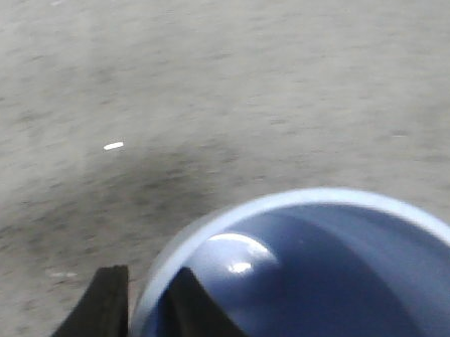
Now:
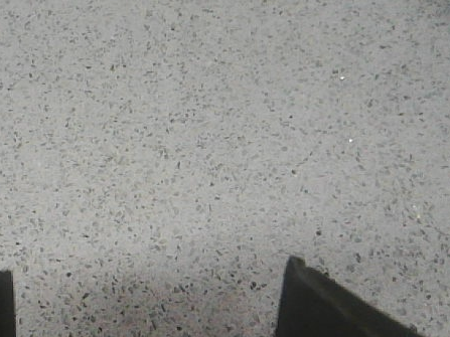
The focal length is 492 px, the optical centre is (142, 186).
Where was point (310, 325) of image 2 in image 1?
on the gripper
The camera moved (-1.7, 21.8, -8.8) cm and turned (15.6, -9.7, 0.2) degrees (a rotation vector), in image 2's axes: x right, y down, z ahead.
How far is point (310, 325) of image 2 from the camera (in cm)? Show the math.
Match in image 1: it moves with the camera, so can't triangulate
Estimated depth ~ 10.2 cm
